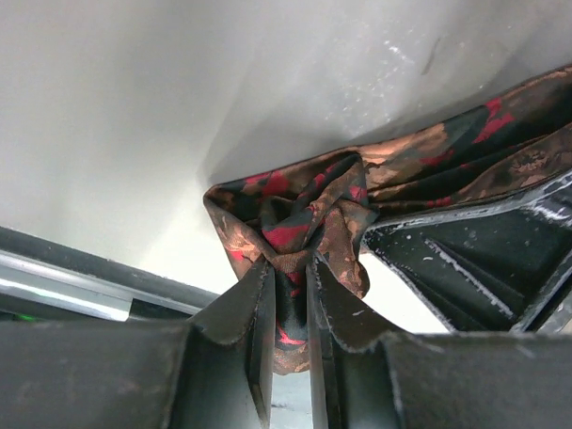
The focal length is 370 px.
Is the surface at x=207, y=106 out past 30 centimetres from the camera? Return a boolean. False
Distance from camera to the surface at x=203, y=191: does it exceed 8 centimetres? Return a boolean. True
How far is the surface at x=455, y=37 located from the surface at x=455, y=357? Best guess: 14.9 centimetres.
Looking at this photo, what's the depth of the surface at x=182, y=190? Maybe 17.5 centimetres.
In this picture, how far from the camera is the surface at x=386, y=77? Estimated at 15.1 centimetres.
